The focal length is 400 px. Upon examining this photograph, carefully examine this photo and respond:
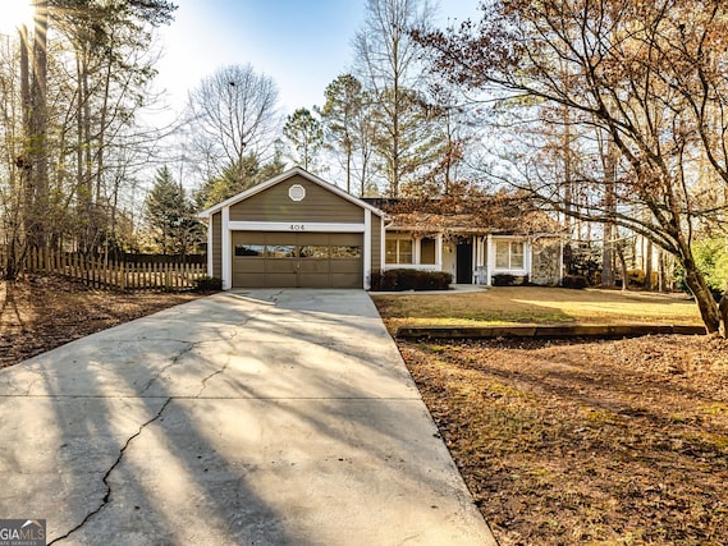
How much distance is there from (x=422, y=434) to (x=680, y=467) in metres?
1.62

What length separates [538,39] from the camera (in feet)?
16.1

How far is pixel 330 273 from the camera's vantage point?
48.6ft

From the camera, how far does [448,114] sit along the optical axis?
220 inches

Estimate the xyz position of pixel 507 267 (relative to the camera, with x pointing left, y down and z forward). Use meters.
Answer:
(-6.77, -0.24, 18.72)

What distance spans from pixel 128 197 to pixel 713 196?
24.3 m

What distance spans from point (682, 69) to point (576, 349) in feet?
11.6

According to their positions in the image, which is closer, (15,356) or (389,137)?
(15,356)

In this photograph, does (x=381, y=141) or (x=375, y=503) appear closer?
(x=375, y=503)

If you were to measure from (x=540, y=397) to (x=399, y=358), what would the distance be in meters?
1.81

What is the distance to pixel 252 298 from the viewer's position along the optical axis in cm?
1140

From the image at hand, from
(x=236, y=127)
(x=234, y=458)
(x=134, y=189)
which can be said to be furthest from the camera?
(x=236, y=127)

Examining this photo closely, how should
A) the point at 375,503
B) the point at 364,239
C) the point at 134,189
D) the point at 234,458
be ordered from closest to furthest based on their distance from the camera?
the point at 375,503
the point at 234,458
the point at 364,239
the point at 134,189

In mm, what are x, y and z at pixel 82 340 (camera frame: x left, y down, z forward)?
(3917, 944, 5706)

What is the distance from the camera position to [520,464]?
2.51m

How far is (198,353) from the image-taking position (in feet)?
16.8

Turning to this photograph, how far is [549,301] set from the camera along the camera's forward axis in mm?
12103

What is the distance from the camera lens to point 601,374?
14.5 ft

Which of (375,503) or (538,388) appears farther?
(538,388)

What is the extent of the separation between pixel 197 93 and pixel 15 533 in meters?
27.8

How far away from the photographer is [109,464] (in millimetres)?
2508

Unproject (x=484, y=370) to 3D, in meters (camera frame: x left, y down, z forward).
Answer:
(-1.39, 1.12, 4.60)

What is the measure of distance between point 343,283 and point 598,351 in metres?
10.4
